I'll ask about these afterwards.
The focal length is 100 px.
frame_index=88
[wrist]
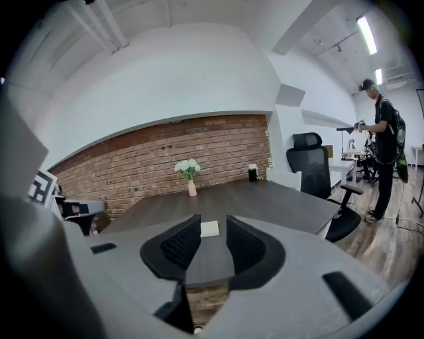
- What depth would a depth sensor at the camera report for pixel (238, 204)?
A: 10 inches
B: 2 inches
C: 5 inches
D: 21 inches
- D
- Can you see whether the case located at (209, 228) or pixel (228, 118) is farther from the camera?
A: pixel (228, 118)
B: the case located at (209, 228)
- A
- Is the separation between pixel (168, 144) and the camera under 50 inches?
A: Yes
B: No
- A
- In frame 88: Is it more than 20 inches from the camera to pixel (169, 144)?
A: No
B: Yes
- B
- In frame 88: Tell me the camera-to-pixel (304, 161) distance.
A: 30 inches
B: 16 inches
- A
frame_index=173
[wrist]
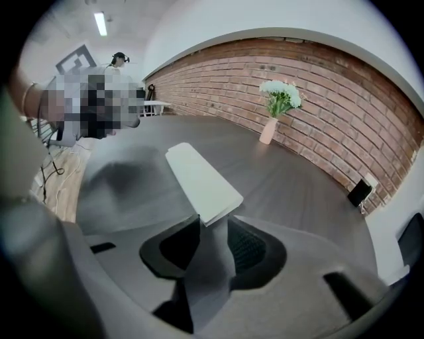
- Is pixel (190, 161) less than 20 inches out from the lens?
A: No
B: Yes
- B
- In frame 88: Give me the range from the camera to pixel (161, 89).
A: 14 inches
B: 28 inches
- B
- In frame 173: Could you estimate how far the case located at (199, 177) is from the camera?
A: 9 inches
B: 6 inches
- B
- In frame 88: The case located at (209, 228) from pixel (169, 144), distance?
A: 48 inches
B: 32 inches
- B
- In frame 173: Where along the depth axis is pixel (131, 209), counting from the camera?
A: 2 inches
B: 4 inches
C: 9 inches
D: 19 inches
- B
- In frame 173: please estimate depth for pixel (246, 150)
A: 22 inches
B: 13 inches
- B
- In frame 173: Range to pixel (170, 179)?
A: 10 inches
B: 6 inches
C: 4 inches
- B
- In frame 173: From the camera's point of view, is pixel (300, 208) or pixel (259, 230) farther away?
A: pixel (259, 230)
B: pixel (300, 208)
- B
